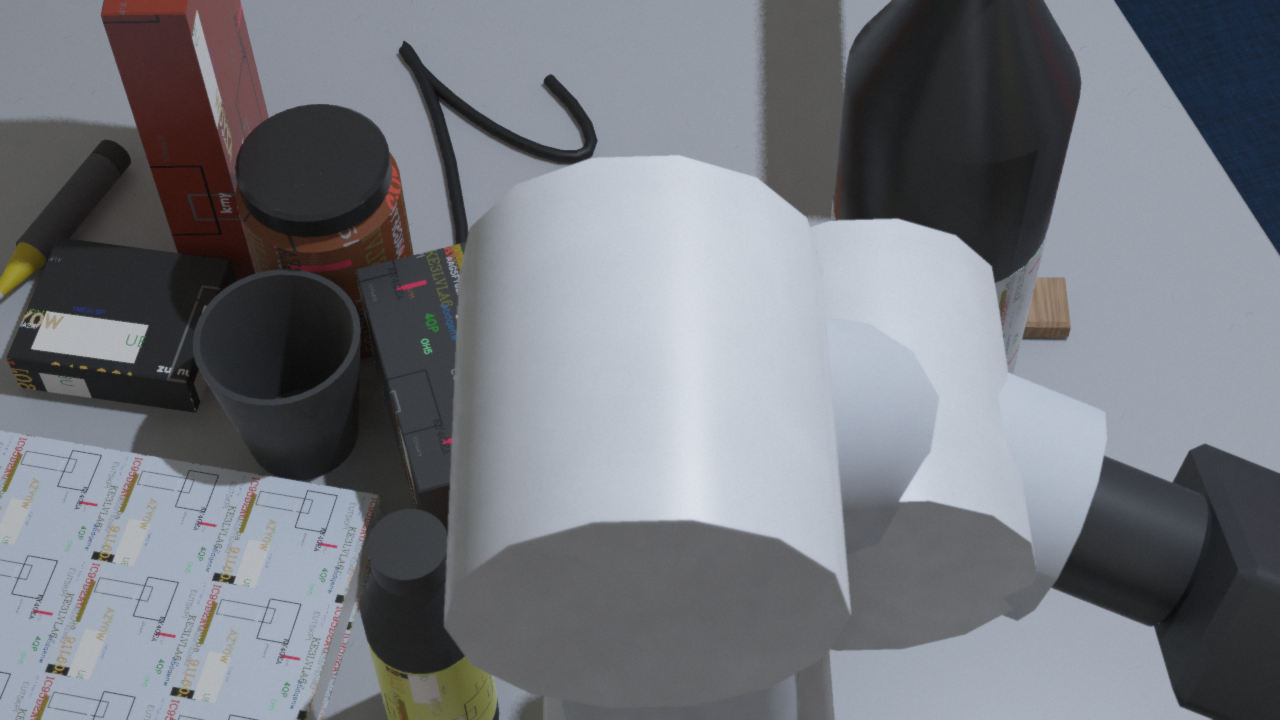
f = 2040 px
(1) Which is the far one, the cup near (285, 358) or the bottle near (415, 626)?
Solution: The cup
(2) Is the marker near (65, 212) more in the foreground than point (696, 311)? Write 1 for yes and 0 for no.
Solution: 0
(3) How far back from the lens is the box near (117, 324)?
Solution: 962 mm
(4) Give an estimate of the distance between the bottle near (415, 626) and the marker near (65, 212).
Solution: 363 mm
(5) Compare the depth of point (264, 443) and point (619, 619). Which is farther?
Solution: Point (264, 443)
